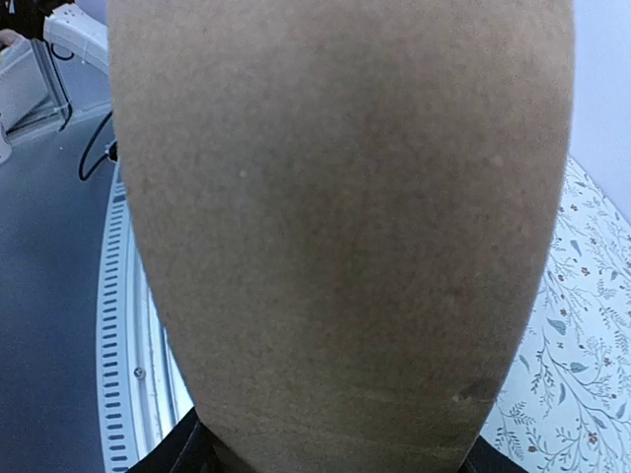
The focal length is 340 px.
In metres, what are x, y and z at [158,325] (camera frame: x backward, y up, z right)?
(-0.321, -0.097, -0.168)

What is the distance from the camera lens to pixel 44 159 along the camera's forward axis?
0.495 metres

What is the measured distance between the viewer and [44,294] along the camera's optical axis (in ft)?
1.079

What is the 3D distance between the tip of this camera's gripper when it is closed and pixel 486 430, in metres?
0.278

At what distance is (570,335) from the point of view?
0.326 m

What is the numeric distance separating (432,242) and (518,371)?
365 millimetres

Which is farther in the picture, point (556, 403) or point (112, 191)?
point (112, 191)

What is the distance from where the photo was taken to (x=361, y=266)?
4.3cm

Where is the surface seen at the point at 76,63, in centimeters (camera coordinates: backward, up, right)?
(-52.6, 36.5, -51.4)

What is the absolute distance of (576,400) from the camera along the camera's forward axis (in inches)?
10.77

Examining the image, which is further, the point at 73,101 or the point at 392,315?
the point at 73,101

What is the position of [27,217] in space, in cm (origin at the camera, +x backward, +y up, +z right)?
(-40.5, 2.8, -47.1)

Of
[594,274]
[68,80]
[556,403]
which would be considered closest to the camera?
[556,403]

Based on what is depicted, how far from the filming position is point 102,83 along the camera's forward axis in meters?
0.579

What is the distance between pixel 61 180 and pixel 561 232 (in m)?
0.828

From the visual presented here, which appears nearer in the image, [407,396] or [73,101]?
[407,396]

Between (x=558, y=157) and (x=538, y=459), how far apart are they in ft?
1.224

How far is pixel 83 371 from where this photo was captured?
0.279m

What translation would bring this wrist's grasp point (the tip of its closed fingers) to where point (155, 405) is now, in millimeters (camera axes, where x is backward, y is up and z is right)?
(-175, -111, -156)

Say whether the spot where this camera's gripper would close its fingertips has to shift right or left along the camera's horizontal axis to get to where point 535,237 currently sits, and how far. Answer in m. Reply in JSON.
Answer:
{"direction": "right", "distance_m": 0.027}

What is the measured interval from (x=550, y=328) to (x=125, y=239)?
1.797 ft

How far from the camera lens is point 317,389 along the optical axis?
2.09 inches

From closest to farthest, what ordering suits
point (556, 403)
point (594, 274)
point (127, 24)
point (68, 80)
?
1. point (127, 24)
2. point (556, 403)
3. point (594, 274)
4. point (68, 80)

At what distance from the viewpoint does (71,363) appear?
282 mm

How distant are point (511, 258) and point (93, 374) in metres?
0.383

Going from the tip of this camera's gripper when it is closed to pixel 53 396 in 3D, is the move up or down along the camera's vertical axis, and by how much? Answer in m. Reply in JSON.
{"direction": "down", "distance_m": 0.122}

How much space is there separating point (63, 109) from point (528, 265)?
84.7 cm
